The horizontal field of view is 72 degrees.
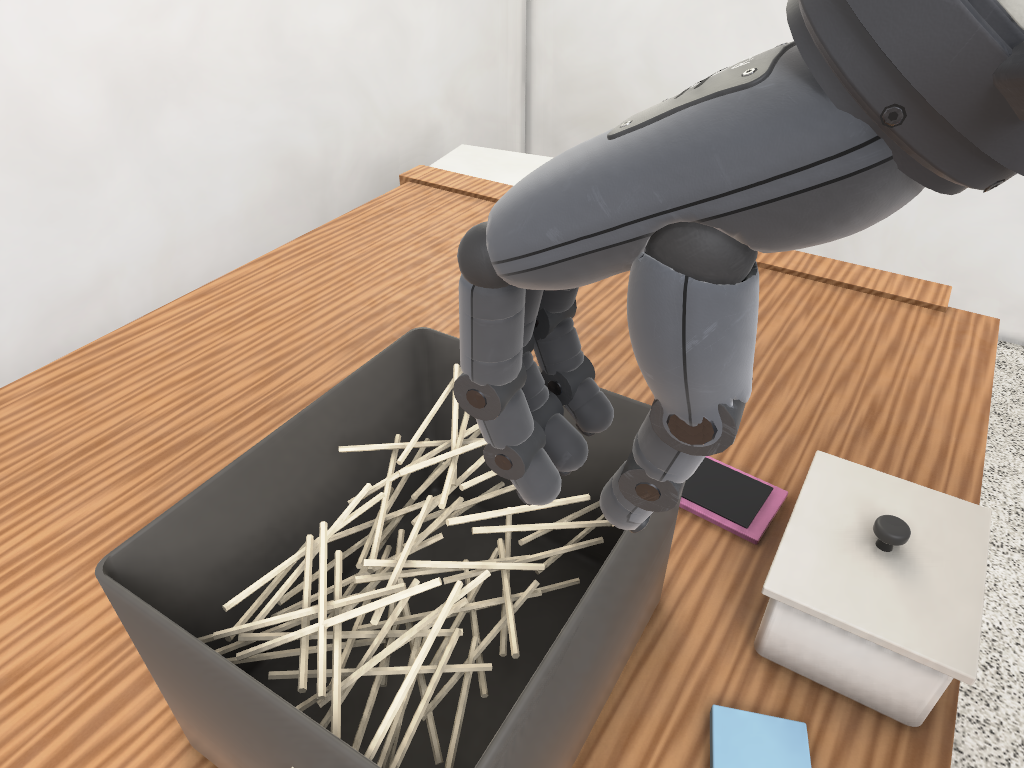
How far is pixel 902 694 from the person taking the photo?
0.563 meters

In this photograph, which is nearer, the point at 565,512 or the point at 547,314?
the point at 547,314

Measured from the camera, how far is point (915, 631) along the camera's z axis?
1.768ft

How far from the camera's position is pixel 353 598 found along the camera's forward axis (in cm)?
45.0

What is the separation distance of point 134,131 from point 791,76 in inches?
67.62

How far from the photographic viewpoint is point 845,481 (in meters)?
0.668

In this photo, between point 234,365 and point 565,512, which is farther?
point 234,365

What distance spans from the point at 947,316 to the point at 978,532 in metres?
0.600

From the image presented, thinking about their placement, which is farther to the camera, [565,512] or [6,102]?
[6,102]

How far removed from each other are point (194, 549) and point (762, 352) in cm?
80.1

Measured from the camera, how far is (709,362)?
0.530 feet

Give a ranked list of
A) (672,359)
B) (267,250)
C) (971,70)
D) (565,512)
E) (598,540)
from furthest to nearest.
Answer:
(267,250) → (565,512) → (598,540) → (672,359) → (971,70)

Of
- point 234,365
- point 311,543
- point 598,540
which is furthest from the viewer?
point 234,365

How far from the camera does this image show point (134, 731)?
578 millimetres

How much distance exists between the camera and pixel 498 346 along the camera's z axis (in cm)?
20.0

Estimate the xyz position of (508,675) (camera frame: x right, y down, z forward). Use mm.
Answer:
(-3, 255, 612)

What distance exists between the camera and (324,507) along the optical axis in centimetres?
62.7

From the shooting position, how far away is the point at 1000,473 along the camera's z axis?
1.869 m

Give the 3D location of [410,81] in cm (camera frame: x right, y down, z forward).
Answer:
(-32.4, -96.5, 223.6)

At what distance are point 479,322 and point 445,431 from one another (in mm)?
540

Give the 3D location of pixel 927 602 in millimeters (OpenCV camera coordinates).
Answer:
(332, 174, 560)

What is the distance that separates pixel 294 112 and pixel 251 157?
7.25 inches

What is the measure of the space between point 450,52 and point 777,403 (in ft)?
6.293
